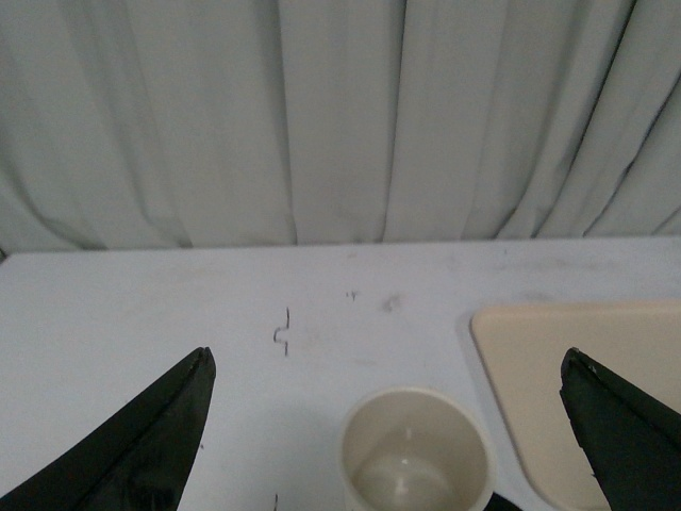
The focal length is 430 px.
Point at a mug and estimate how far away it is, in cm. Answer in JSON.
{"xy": [417, 452], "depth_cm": 32.8}
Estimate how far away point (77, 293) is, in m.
0.529
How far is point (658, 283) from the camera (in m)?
0.524
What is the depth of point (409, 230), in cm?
58.4
